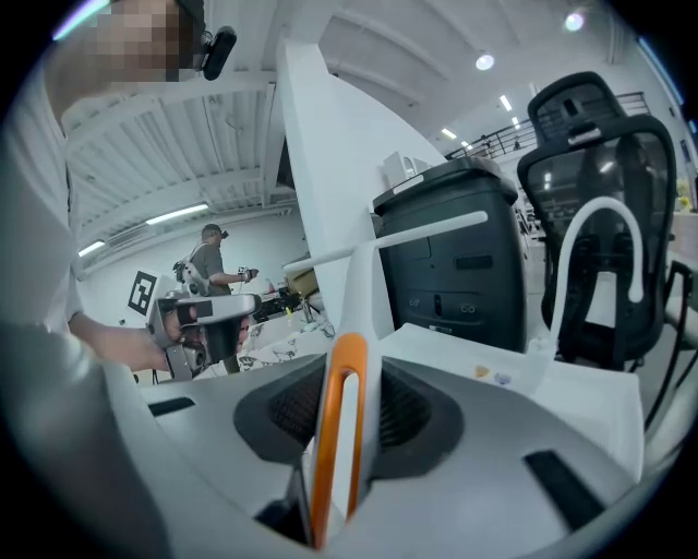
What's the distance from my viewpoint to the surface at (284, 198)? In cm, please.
322.1 cm

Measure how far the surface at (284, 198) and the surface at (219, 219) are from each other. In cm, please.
153.0 cm

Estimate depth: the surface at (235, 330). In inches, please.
7.8 in

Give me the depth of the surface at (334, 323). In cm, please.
74.8 cm

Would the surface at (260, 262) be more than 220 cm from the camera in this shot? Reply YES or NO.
YES

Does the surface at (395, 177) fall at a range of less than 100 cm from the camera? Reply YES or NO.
NO

